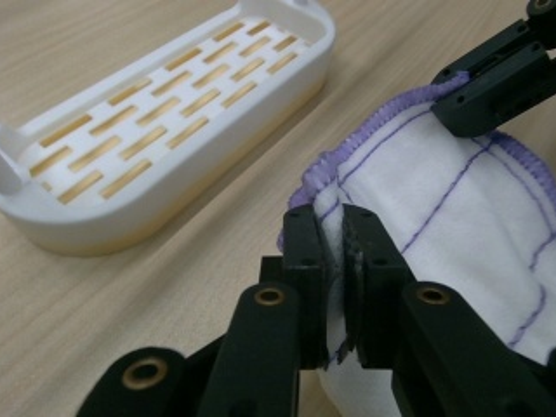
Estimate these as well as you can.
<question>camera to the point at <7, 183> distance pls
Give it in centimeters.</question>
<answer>The depth of the point at <7, 183> is 11.8 centimeters.</answer>
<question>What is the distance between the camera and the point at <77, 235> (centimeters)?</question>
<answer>The point at <77, 235> sits 12.5 centimeters from the camera.</answer>
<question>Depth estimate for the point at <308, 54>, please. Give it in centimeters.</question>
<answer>The z-distance from the camera to the point at <308, 54> is 17.0 centimeters.</answer>
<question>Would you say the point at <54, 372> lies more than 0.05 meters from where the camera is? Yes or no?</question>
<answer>yes</answer>
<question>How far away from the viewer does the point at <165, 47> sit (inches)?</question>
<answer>In this image, the depth of the point at <165, 47> is roughly 7.1 inches.</answer>
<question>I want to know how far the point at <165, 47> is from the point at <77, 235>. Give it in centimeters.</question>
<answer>The direct distance between the point at <165, 47> and the point at <77, 235> works out to 10.3 centimeters.</answer>
